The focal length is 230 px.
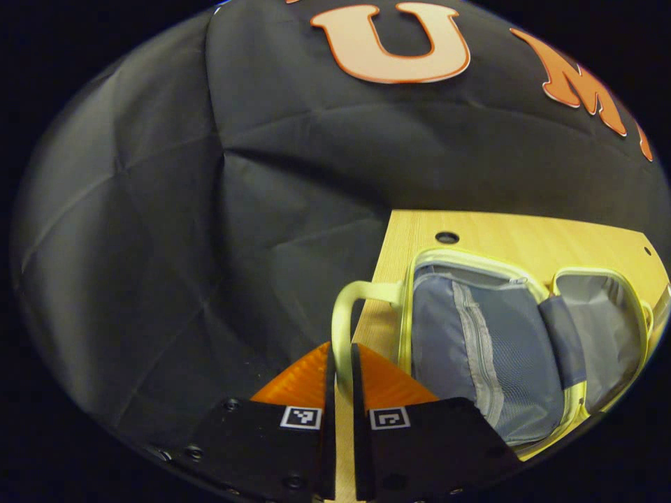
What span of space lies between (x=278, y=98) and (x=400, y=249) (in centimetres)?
49.6

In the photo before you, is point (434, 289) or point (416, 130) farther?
point (416, 130)

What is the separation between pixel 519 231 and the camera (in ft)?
1.38

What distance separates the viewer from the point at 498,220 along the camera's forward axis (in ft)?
1.52

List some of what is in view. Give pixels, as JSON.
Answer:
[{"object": "zipped mesh pocket", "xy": [479, 348]}, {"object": "darker fabric strap", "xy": [564, 341]}]

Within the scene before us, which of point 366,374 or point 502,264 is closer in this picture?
point 366,374

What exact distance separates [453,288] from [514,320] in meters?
0.10

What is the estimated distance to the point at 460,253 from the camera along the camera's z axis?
0.894 feet

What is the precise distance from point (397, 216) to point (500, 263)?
334mm

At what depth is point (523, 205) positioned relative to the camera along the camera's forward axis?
433 mm

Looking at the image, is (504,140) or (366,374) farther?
(504,140)

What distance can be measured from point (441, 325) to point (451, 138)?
430mm

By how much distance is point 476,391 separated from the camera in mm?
141

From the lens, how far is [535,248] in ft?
1.20

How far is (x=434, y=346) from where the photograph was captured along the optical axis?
0.20 m

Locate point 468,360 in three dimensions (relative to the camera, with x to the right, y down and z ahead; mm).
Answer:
(139, 130, 178)

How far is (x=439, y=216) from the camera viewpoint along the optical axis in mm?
523

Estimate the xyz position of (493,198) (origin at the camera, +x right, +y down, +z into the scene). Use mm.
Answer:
(405, -158, 456)
